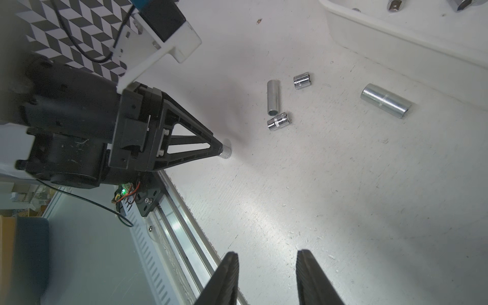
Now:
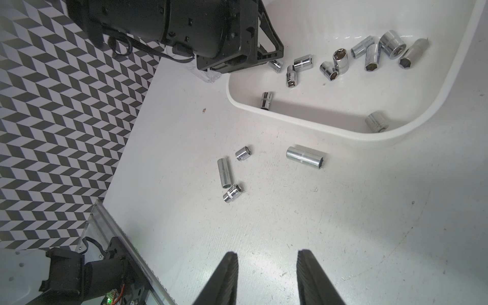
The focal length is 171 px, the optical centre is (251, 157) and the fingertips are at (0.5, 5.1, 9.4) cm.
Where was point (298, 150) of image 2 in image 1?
[380, 91]
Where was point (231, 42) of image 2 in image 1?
out of view
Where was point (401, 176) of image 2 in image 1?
out of view
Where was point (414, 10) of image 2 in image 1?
out of view
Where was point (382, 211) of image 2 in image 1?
[468, 183]
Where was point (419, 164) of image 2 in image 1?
out of view
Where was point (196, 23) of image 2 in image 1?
out of view
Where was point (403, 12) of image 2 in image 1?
out of view
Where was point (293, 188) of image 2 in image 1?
[356, 133]
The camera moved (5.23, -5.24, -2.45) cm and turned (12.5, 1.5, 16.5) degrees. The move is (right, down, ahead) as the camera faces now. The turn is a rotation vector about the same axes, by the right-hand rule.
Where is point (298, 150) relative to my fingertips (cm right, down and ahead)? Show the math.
In image 1: (380, 91)
Lens distortion: small
Without the rotation = (380, 91) rotated by (-12.5, -1.5, -16.5) degrees = (347, 102)
Shift in x = 347 - 298 = 49 px
Pixels from centre = 347 - 251 = 96 px
Depth = (focal length · move right - pixels from centre · move ahead) / shift = (171 · 5.23 - 96 · (-2.45)) / 49 = (894.33 - (-235.2)) / 49 = 1129.53 / 49 = 23.1 cm
Right of the camera = (x - centre x) · depth / focal length = (298 - 251) · 23.1 / 171 = 6.3 cm
Down from the camera = (y - centre y) · depth / focal length = (150 - 157) · 23.1 / 171 = -0.9 cm
Offset = (right, down, depth) - fingertips = (6.3, -0.9, 23.1) - (0.5, 5.1, 9.4) = (5.8, -6.0, 13.7) cm
If I closed now, would that point be between the fingertips? no
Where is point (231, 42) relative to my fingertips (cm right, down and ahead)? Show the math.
In image 1: out of view, so can't triangulate
Estimated depth ≈ 17.7 cm
Right of the camera ≈ -2.1 cm
Down from the camera ≈ -11.1 cm
Offset = (right, down, depth) - fingertips = (-2.1, -11.1, 17.7) - (0.5, 5.1, 9.4) = (-2.6, -16.2, 8.3) cm
If I closed now, would that point be between the fingertips? no
